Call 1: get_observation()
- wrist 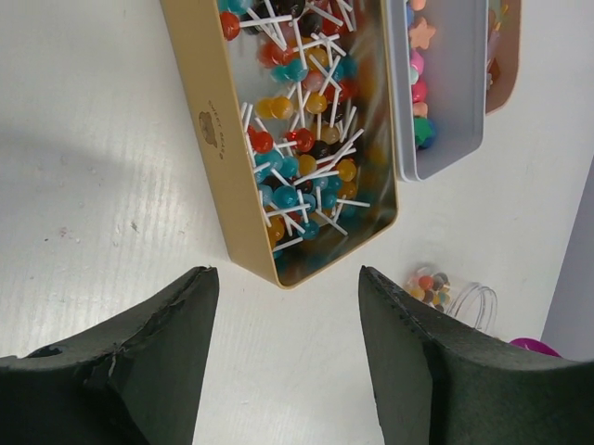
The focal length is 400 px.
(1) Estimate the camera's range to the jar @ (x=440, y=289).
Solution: around 0.433 meters
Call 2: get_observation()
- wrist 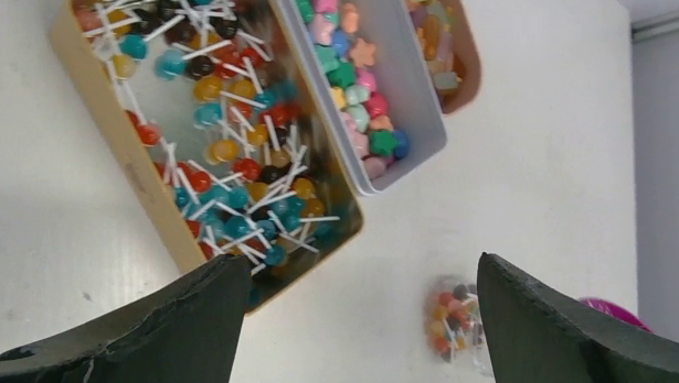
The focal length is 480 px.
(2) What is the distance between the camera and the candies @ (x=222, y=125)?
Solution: around 0.318 meters
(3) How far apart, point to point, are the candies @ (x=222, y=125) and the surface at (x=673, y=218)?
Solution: around 0.808 meters
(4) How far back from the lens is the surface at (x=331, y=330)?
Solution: around 0.377 meters
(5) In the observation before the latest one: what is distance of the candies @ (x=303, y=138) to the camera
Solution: around 0.266 meters
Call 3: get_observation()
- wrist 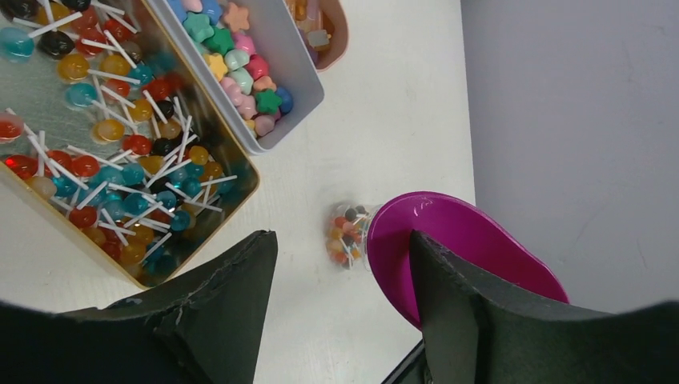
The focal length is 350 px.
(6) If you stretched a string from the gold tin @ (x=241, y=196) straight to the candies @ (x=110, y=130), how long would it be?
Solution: around 0.097 meters
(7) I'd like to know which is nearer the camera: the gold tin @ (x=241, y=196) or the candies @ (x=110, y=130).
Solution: the candies
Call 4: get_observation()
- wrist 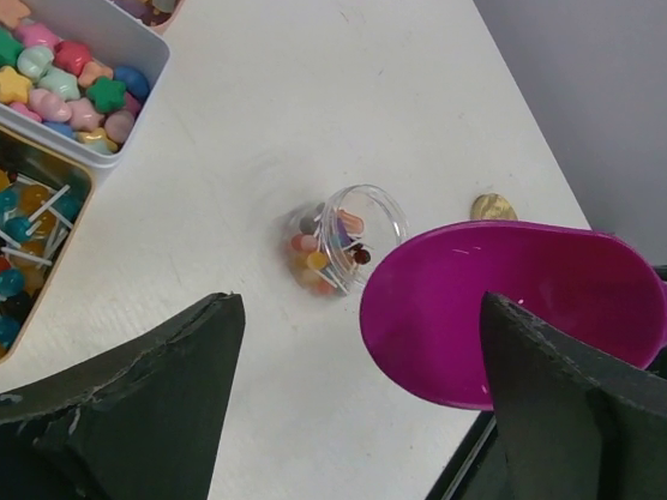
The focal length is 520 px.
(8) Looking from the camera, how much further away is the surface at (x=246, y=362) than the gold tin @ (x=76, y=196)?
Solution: around 0.062 meters
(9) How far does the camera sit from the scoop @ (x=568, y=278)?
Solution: around 0.172 meters
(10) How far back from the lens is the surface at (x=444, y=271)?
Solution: around 0.156 meters
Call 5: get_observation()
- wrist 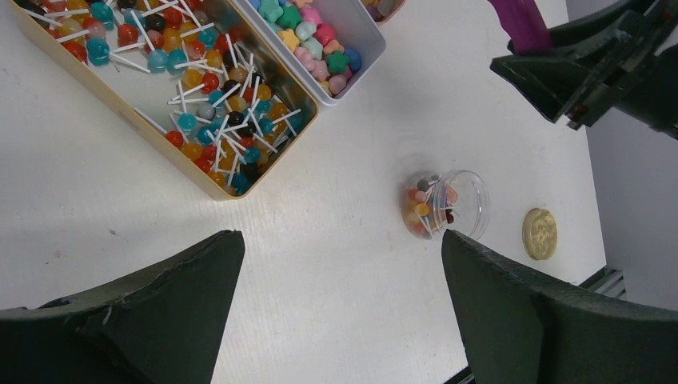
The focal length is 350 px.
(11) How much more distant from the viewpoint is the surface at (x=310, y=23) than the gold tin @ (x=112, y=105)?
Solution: around 0.085 meters
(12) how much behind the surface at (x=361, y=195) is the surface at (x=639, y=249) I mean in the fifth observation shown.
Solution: around 0.336 meters
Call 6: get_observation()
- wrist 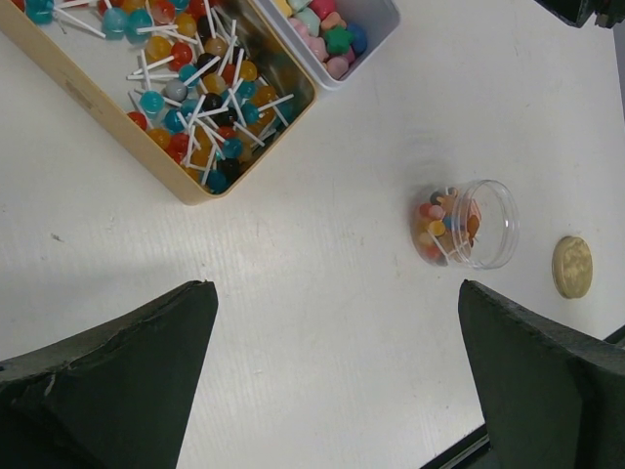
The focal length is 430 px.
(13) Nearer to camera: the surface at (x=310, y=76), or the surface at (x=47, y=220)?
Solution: the surface at (x=47, y=220)
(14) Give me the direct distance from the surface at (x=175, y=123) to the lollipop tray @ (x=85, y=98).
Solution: around 0.052 meters
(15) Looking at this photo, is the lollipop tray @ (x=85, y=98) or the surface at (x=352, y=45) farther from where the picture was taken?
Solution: the surface at (x=352, y=45)
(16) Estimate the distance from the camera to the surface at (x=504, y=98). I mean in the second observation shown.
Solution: around 0.544 meters
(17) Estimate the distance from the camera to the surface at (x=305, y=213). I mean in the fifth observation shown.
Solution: around 0.345 meters
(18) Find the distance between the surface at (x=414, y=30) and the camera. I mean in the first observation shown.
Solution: around 0.314 meters
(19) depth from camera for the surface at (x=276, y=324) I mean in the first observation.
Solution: around 0.304 meters
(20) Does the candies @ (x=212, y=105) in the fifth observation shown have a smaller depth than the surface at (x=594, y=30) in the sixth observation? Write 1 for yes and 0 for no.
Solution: 1
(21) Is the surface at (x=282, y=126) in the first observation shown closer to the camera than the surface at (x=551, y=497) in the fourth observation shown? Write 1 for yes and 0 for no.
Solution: 0
